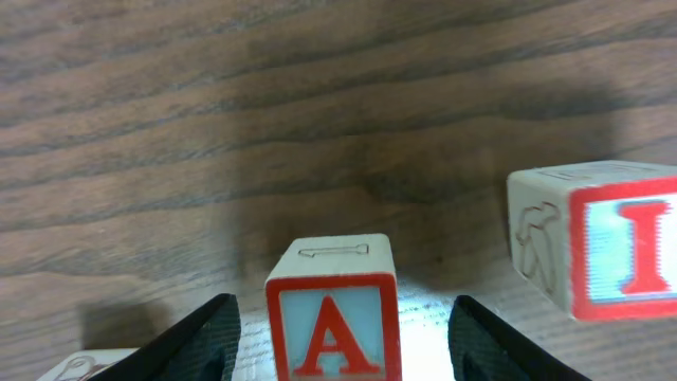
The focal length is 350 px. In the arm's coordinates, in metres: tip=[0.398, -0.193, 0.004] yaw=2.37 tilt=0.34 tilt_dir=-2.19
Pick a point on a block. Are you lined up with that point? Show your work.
Block: pixel (330, 282)
Where the gripper would land: (337, 312)
Error right in the picture ~ 0.000 m
Error up in the picture ~ 0.016 m
Picture right, in the arm's axes = (cos(yaw), sin(yaw)) = (cos(2.37), sin(2.37)) = (-0.717, 0.697)
Picture up, in the arm's axes = (-sin(yaw), cos(yaw)) = (-0.697, -0.717)
Move = error right * picture right + error up * picture up = 0.000 * (-0.717, 0.697) + 0.016 * (-0.697, -0.717) = (-0.011, -0.011) m
Goal = tip + move = (0.398, -0.193) + (-0.011, -0.011) = (0.387, -0.204) m
Length of the move = sqrt((-0.011)**2 + (-0.011)**2) = 0.016 m
Lined up (within 0.02 m)? 0.016 < 0.02, so yes
